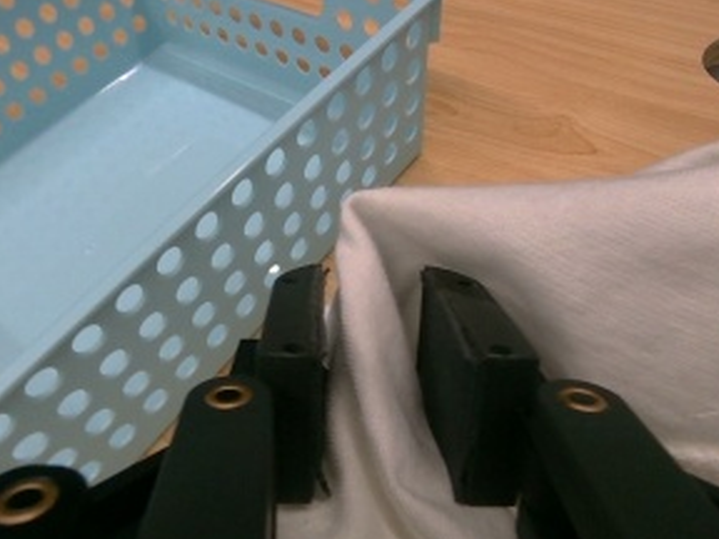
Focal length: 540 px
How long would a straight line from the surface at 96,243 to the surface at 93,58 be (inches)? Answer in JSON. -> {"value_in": 4.9}
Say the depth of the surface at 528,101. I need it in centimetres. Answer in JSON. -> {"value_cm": 27.4}
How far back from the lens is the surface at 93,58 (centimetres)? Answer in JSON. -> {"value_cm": 30.2}
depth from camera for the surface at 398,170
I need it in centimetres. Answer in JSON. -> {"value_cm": 24.5}
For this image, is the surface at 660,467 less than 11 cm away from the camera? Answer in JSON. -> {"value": true}
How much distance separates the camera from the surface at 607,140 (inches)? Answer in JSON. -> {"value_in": 10.0}
